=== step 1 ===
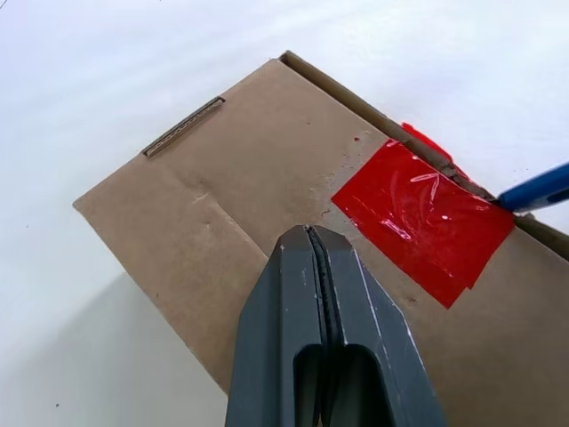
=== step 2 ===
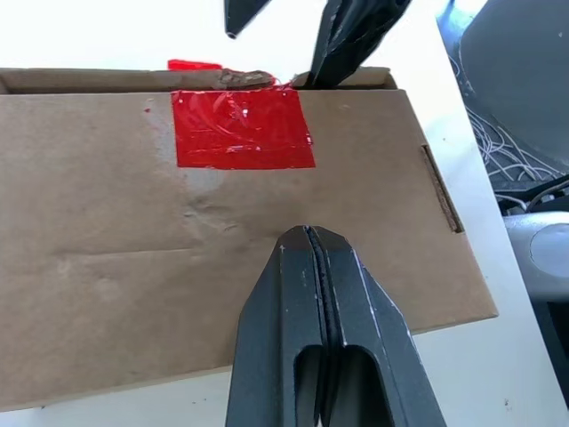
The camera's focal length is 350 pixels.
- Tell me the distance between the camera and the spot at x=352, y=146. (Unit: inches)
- 4.7 inches.
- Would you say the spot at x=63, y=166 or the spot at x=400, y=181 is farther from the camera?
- Looks like the spot at x=400, y=181.
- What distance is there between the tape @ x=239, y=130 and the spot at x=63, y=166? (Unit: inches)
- 2.0 inches or so.
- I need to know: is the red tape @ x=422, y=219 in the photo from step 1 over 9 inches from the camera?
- No
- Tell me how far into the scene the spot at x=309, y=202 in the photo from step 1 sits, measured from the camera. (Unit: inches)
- Depth: 4.4 inches.
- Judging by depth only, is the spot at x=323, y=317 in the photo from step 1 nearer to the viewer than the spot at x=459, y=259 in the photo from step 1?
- Yes
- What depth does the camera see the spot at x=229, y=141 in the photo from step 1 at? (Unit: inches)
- About 4.8 inches from the camera.
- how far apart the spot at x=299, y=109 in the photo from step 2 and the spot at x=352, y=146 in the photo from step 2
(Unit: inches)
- Best guess: 0.9 inches.
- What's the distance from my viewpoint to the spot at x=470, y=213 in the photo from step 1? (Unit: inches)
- Its depth is about 4.3 inches.
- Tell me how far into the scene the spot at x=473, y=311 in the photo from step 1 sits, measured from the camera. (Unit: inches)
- Roughly 3.8 inches.
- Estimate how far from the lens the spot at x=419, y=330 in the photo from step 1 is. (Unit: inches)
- About 3.8 inches from the camera.
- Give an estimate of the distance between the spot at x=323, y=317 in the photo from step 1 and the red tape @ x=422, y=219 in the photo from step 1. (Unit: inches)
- The distance is about 2.5 inches.
